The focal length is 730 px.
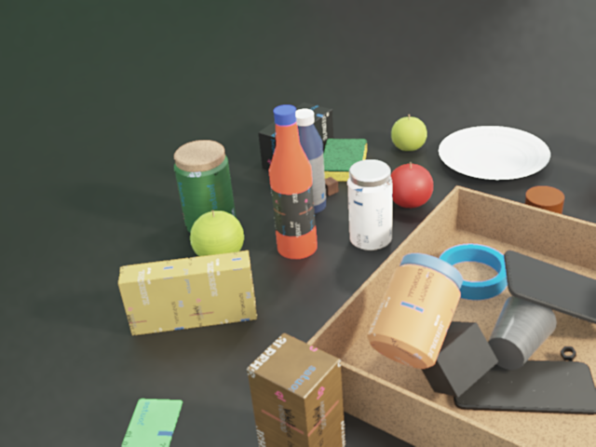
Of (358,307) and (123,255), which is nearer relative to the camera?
(358,307)

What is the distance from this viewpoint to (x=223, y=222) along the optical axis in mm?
1067

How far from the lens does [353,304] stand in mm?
900

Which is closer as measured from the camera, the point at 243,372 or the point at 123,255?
the point at 243,372

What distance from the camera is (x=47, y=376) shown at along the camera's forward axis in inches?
36.63

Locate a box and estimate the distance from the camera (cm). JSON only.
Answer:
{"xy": [297, 396], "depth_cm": 70.0}

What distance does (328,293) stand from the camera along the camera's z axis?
1025 mm

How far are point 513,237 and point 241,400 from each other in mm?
473

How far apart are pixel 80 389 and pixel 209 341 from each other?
0.560 feet

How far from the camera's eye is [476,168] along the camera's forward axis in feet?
4.156

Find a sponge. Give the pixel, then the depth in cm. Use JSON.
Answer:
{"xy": [342, 156], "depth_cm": 129.2}

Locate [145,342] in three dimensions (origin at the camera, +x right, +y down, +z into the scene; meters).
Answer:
(-0.202, 0.158, 0.970)

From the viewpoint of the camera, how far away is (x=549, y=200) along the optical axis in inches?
44.24

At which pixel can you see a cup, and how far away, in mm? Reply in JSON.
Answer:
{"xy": [520, 331], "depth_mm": 850}

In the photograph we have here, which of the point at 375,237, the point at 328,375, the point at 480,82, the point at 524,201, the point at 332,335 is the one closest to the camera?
the point at 328,375

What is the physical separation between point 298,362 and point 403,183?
1.605ft

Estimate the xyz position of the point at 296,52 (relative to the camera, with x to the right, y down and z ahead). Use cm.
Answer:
(-0.3, -41.7, 178.0)

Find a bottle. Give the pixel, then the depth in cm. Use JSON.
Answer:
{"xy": [291, 189], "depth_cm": 102.8}

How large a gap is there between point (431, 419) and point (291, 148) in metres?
0.421

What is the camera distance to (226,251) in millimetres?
1067

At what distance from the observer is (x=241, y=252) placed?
0.966 meters
